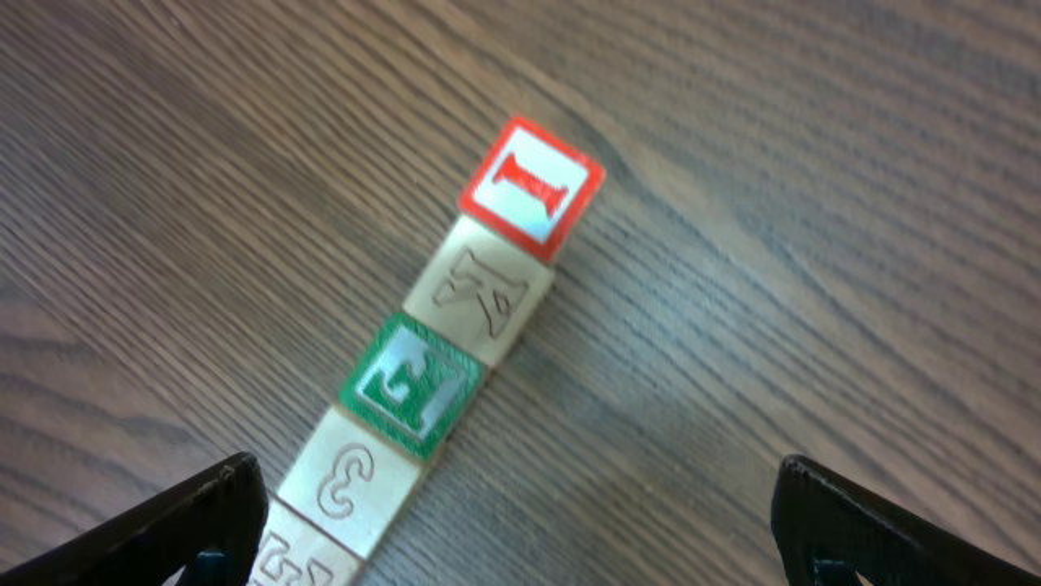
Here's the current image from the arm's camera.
Input: What does the pale block at column 352, row 479 measure across?
1) 0.008 m
2) 0.030 m
3) 0.004 m
4) 0.015 m
Output: 2
Input: What gripper opening do I need for the green-bordered block at column 413, row 381?
1) 0.007 m
2) 0.014 m
3) 0.030 m
Output: 3
Input: How wide is the red-bordered block at column 537, row 181, for grasping purposes?
1) 0.049 m
2) 0.082 m
3) 0.029 m
Output: 3
